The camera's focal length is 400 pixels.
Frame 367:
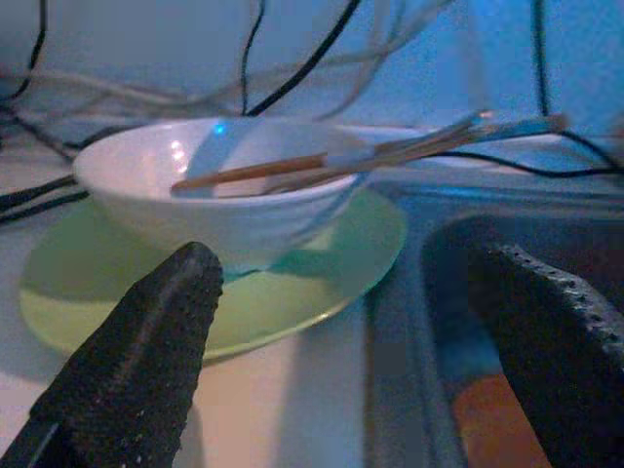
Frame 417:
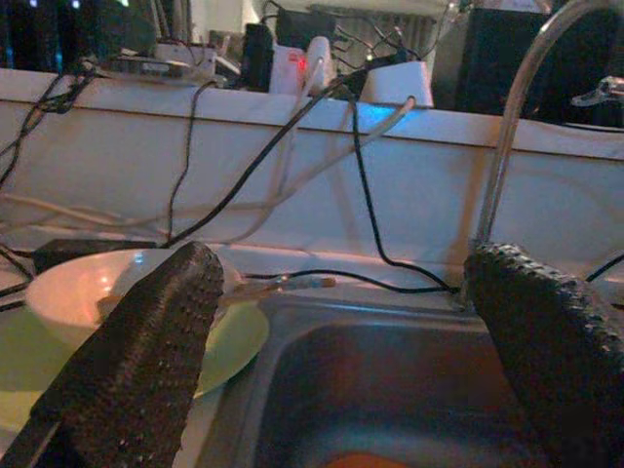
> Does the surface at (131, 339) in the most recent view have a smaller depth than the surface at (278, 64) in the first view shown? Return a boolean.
True
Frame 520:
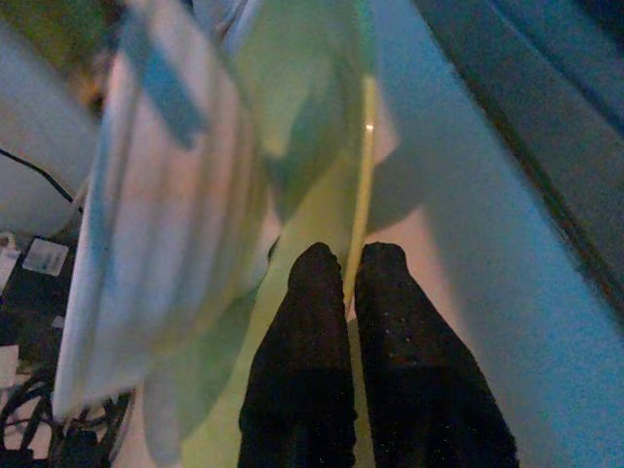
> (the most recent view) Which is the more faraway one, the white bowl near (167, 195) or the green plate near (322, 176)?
green plate
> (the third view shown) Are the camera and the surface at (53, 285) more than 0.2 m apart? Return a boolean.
True
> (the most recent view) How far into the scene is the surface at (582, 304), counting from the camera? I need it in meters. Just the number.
0.080
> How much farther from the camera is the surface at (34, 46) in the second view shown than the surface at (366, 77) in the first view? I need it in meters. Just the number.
0.132
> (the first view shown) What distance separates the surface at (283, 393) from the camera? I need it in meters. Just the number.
0.154
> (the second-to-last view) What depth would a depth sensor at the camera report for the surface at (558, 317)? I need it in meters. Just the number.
0.069
